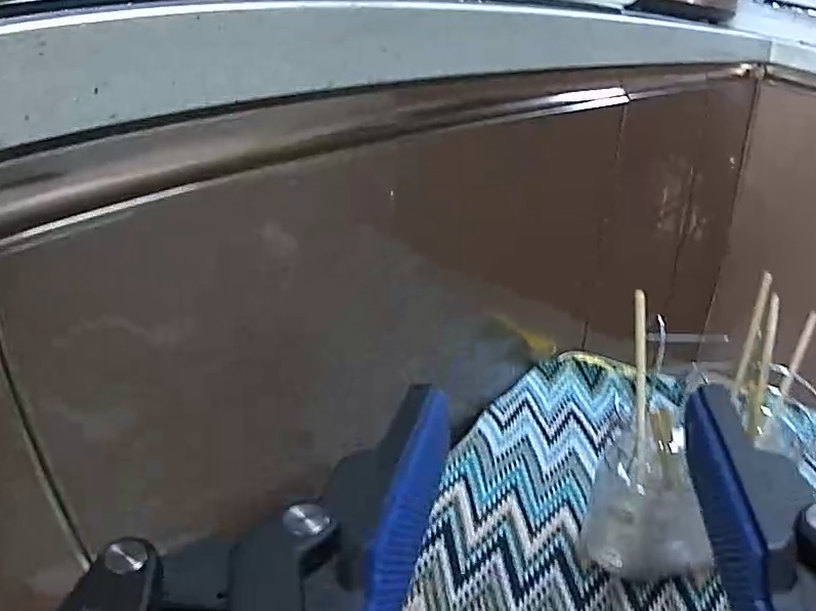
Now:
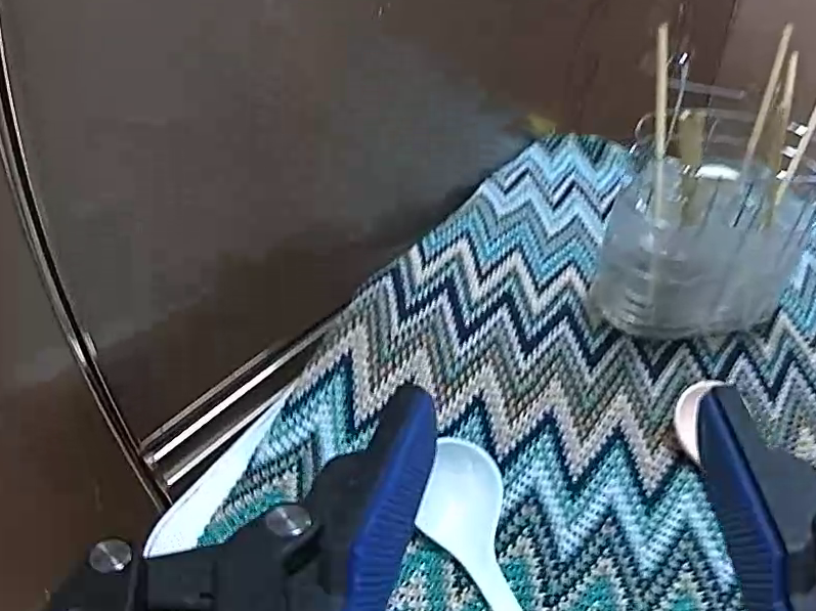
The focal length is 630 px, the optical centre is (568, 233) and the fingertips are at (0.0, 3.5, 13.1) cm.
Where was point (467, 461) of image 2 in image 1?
out of view
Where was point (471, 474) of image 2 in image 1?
out of view
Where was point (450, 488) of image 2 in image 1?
out of view
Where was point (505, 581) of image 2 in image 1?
out of view
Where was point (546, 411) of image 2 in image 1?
out of view
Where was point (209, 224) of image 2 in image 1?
[215, 465]
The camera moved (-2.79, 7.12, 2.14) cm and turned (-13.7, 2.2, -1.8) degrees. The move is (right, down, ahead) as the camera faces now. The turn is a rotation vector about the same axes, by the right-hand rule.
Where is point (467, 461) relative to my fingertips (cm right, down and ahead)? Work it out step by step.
Match in image 1: out of view, so can't triangulate
Depth by eye ≈ 28.9 cm
Right of the camera ≈ -4.9 cm
Down from the camera ≈ 11.0 cm
From the fingertips = (right, down, depth) - fingertips = (-4.9, 11.0, 28.9) - (0.0, 3.5, 13.1) = (-4.9, 7.5, 15.8) cm
Is that point where the fingertips would close? no
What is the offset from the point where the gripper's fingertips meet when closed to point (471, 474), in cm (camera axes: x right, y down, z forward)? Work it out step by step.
Match in image 1: out of view, so can't triangulate
Depth by eye ≈ 28.7 cm
Right of the camera ≈ -4.7 cm
Down from the camera ≈ 11.7 cm
From the fingertips = (right, down, depth) - fingertips = (-4.7, 11.7, 28.7) - (0.0, 3.5, 13.1) = (-4.7, 8.2, 15.6) cm
Is that point where the fingertips would close? no
